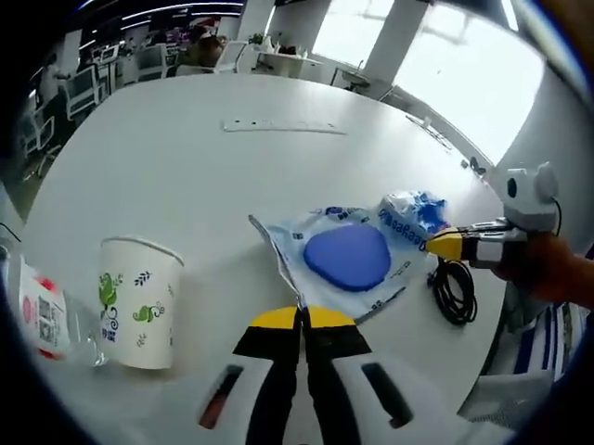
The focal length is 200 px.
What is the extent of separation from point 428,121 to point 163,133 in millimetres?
1738

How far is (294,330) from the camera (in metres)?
0.085

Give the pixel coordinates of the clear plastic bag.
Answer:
(286, 248)

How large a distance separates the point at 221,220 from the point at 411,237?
9.16 inches

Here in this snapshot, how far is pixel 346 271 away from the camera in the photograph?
180 millimetres

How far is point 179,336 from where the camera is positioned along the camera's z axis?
11.0 cm

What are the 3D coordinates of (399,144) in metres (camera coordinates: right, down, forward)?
(0.308, -0.245, 0.537)

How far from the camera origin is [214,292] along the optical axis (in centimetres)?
14.4

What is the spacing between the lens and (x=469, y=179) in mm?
708

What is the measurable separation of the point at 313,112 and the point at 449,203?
431 mm

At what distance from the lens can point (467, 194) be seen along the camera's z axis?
529mm

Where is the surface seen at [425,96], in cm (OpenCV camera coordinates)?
(161.0, -163.2, 181.1)

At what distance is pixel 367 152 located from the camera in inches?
15.63

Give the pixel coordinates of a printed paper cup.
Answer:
[139,301]

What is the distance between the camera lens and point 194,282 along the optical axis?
14.2 centimetres

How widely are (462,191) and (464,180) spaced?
21.0 cm

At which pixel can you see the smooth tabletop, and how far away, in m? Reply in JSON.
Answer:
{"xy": [186, 176], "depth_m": 0.211}

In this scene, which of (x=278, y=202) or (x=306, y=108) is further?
(x=306, y=108)

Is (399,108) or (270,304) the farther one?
(399,108)

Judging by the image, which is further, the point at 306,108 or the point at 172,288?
the point at 306,108
